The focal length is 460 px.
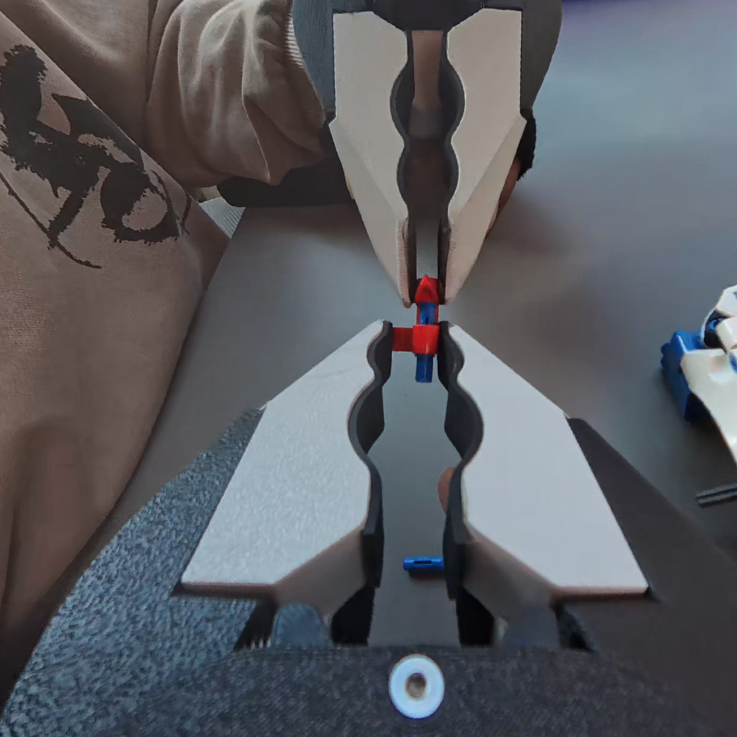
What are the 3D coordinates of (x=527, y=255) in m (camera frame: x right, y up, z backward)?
(0.080, 0.056, -0.214)

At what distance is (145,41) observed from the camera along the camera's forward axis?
0.331 m

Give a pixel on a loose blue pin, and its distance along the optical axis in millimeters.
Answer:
[422, 563], 164 millimeters

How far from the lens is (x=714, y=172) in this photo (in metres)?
0.186

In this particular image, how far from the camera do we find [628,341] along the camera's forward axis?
6.68 inches

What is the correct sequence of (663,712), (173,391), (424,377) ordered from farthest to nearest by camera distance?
1. (173,391)
2. (424,377)
3. (663,712)

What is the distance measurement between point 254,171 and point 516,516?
1.035ft

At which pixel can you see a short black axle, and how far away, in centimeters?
(720, 493), 11.9 centimeters

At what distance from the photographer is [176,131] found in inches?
13.56

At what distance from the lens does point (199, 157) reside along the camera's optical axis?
13.79 inches

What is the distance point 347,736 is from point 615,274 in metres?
0.195

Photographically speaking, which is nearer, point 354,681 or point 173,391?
point 354,681

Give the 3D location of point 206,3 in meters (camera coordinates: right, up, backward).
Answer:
(-0.103, 0.244, -0.319)

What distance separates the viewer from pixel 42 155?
274 millimetres

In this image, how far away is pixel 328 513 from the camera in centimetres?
7.5

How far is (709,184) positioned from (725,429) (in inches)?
5.48

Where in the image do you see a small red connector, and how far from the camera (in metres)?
[410,339], 0.133 metres

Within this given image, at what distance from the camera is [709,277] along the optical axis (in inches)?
6.49

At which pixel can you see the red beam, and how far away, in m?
[424,291], 0.136 m

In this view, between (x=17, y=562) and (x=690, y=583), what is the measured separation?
11.03 inches

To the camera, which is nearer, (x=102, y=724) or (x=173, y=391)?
(x=102, y=724)
